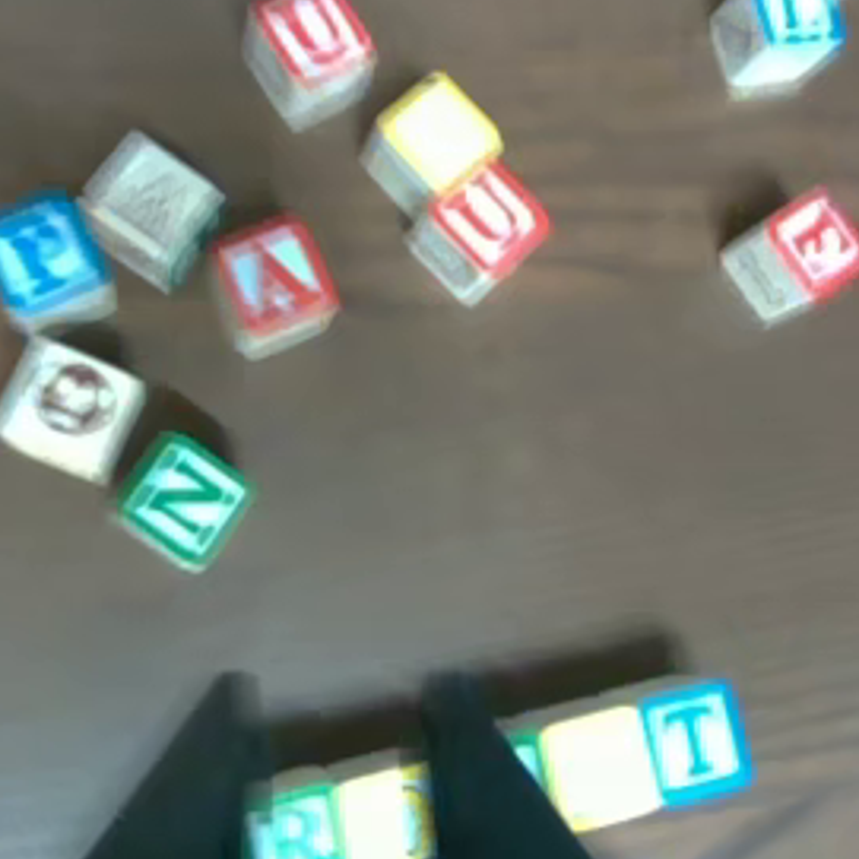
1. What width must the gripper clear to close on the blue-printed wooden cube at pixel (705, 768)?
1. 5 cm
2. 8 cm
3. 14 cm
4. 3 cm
4.
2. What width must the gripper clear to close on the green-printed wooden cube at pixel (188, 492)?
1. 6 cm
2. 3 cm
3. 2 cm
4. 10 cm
2.
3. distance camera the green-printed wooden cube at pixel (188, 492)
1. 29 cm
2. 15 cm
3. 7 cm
1.
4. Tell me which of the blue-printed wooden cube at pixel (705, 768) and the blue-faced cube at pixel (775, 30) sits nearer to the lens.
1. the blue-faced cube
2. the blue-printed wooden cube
2.
